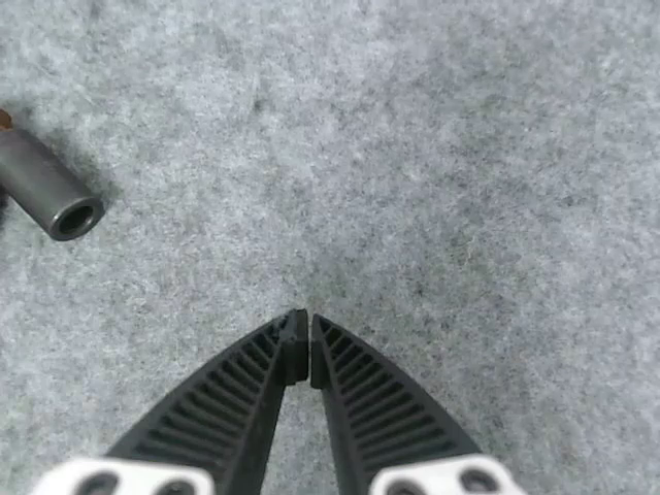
distance from the surface at (297, 37) to the surface at (72, 266) (inches) = 4.3
the surface at (259, 128) camera range (inches) = 6.2
the surface at (392, 118) camera depth (inches) = 6.3
the surface at (305, 183) depth value (inches) = 6.1
the surface at (297, 37) distance from lens (inches) = 6.5
camera depth of the surface at (221, 251) (inches) = 5.9
viewer distance to the surface at (572, 326) (inches) = 5.8
